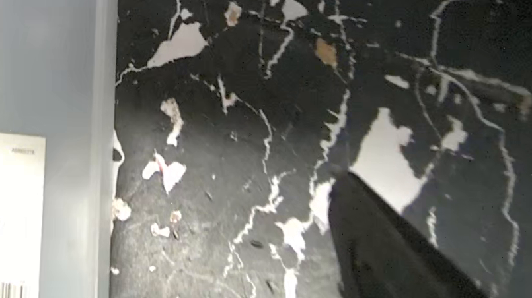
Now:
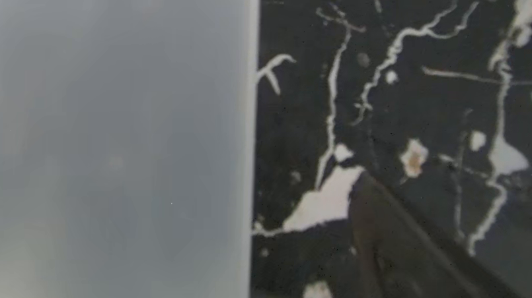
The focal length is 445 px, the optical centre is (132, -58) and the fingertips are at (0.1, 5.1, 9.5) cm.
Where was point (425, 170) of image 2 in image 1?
[240, 21]
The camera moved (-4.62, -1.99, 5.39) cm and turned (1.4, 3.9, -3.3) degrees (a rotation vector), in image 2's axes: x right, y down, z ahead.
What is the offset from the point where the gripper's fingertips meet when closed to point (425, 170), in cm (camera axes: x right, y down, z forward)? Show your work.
Same point in image 1: (240, 21)
Lens distortion: small
Without the rotation = (240, 21) rotated by (-1.4, -3.9, 3.3) degrees = (204, 36)
Disparity in x = 204 - 425 = -221 px
Pixels from centre = 204 - 132 = 72 px
Depth = (focal length × move right - pixels from centre × move ahead) / disparity = (445 × (-4.62) - 72 × 5.39) / (-221) = (-2055.9 - 388.08) / (-221) = -2443.98 / (-221) = 11.1 cm
Right of the camera ≈ 7.4 cm
Down from the camera ≈ 5.3 cm
Offset = (right, down, depth) - fingertips = (7.4, 5.3, 11.1) - (0.1, 5.1, 9.5) = (7.3, 0.2, 1.6) cm
Is that point where the fingertips would close? no
